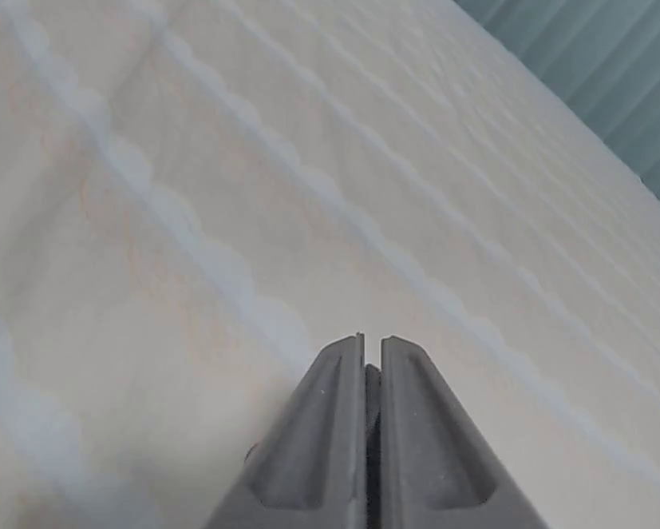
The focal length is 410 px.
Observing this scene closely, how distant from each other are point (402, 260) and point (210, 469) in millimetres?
129

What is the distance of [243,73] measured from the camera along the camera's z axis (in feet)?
0.718

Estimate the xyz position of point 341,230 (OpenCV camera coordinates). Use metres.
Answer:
(0.005, -0.016, 0.195)

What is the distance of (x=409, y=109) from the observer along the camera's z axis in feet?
1.029

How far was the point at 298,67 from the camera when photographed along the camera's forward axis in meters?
0.256

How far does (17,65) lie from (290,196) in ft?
0.431

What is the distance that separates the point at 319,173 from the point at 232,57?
92 millimetres

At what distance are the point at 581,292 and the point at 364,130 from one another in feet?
0.689

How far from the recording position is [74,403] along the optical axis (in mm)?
104

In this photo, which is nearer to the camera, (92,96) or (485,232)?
(92,96)

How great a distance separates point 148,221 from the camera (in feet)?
0.468

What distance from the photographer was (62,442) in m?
0.098

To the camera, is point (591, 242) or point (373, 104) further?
point (591, 242)

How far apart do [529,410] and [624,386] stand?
12.1 centimetres

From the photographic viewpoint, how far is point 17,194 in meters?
0.117

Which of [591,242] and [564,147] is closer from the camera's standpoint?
[591,242]

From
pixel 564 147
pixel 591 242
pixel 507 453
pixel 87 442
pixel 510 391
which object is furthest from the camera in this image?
pixel 564 147

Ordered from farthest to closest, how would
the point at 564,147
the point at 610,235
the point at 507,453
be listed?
the point at 564,147 → the point at 610,235 → the point at 507,453

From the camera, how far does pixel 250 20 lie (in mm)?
256

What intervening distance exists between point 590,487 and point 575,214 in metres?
0.302

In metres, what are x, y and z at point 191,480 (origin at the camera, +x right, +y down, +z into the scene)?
(-0.037, 0.060, 0.111)

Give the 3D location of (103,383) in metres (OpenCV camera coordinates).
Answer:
(-0.062, 0.035, 0.111)

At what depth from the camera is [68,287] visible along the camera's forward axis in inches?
4.61
